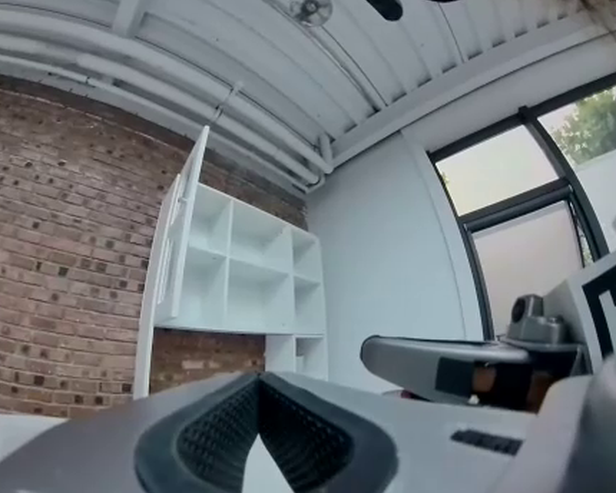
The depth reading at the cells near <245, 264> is 101.6 centimeters.
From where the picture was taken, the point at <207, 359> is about 94.8 centimeters away.
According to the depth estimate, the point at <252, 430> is 8.3 centimeters from the camera.
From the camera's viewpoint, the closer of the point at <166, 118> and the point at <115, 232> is the point at <115, 232>.
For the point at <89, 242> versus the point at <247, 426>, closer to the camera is the point at <247, 426>.
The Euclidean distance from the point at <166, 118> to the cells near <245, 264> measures 116.5 centimeters.
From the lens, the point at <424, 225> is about 145.4 centimeters away.
